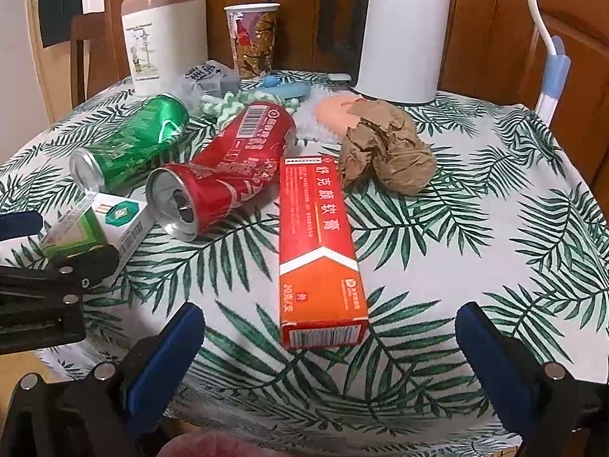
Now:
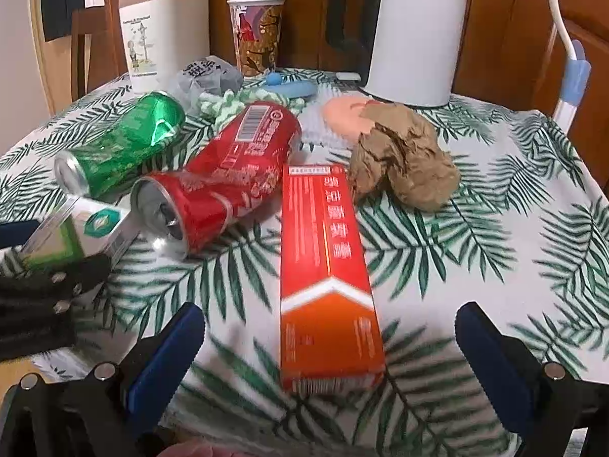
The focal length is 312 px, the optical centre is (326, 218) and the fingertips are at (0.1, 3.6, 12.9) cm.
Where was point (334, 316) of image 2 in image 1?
[324, 278]
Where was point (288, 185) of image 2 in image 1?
[284, 174]
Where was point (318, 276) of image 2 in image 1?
[311, 247]
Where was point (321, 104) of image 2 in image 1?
[314, 103]
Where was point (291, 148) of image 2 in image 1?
[287, 142]
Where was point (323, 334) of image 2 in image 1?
[315, 292]
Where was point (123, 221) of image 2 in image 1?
[142, 211]
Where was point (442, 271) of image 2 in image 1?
[423, 246]
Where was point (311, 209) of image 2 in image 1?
[305, 192]
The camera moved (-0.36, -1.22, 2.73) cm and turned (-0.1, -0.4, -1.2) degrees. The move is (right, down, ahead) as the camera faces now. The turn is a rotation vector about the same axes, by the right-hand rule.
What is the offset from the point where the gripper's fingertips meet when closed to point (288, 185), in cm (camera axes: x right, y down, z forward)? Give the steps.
Same point in image 1: (284, 174)
Lens distortion: too large to triangulate
Estimated depth ≈ 18.9 cm
Right of the camera = (x - centre x) · depth / focal length = (288 - 326) · 18.9 / 312 = -2.3 cm
Down from the camera = (y - centre y) · depth / focal length = (185 - 218) · 18.9 / 312 = -2.0 cm
From the fingertips = (right, down, depth) - fingertips = (-2.3, -2.0, 18.9) - (0.1, 3.6, 12.9) = (-2.4, -5.6, 6.0) cm
Between the fingers? no
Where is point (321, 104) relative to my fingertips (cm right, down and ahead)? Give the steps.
Same point in image 1: (314, 103)
Lens distortion: small
With the camera's turn undone = (314, 103) rotated by (0.1, 0.4, 1.2) degrees = (319, 102)
Shift in x = 319 - 321 = -2 px, too small to triangulate
Estimated depth ≈ 32.4 cm
Right of the camera ≈ -0.5 cm
Down from the camera ≈ -12.5 cm
From the fingertips = (right, down, depth) - fingertips = (-0.5, -12.5, 32.4) - (0.1, 3.6, 12.9) = (-0.6, -16.1, 19.5) cm
Between the fingers? no
